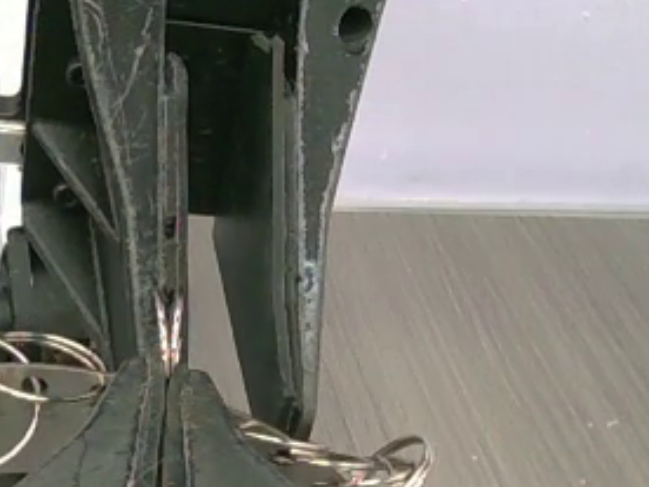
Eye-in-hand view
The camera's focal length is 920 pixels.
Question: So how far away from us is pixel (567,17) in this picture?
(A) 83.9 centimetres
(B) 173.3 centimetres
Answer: A

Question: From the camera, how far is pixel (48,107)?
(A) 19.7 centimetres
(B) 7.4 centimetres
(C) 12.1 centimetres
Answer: A

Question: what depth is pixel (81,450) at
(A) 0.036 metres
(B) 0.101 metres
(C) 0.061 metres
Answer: B

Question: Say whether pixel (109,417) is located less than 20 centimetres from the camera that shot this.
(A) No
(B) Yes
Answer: B

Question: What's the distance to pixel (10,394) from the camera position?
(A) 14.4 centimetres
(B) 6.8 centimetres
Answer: A

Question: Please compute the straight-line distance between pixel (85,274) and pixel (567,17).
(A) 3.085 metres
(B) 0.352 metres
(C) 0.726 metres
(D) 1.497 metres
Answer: C

